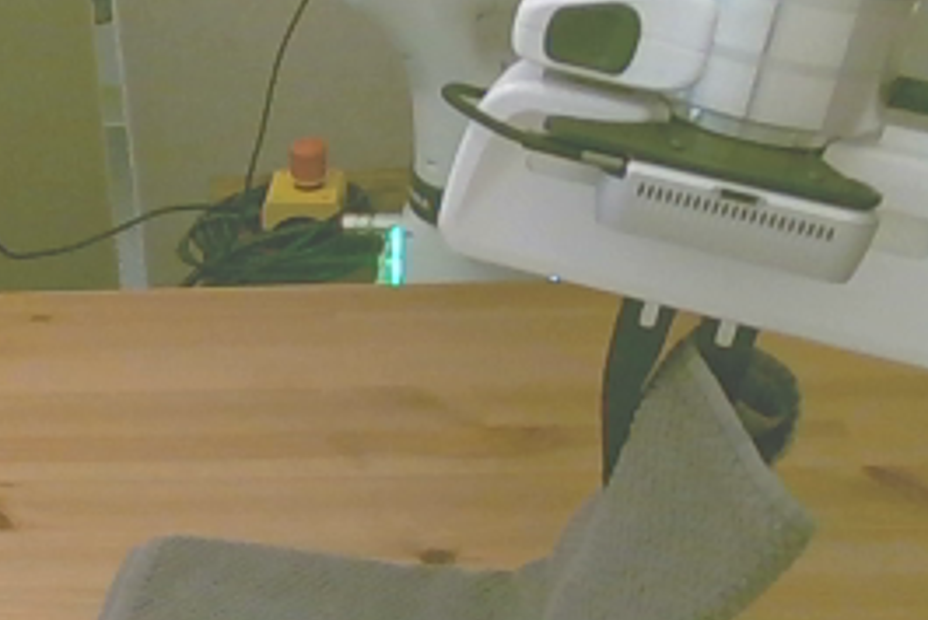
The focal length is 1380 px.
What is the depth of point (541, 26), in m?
0.470
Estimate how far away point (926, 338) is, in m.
0.487
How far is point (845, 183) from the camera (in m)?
0.474
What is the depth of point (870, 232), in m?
0.481
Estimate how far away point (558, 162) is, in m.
0.504
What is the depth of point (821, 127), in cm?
45.1
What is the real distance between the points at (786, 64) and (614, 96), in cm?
5.9
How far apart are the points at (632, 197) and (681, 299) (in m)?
0.043
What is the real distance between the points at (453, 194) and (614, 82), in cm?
7.5
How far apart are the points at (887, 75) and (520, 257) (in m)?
0.139
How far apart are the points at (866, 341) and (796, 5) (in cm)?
13.0
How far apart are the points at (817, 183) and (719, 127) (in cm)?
4.2
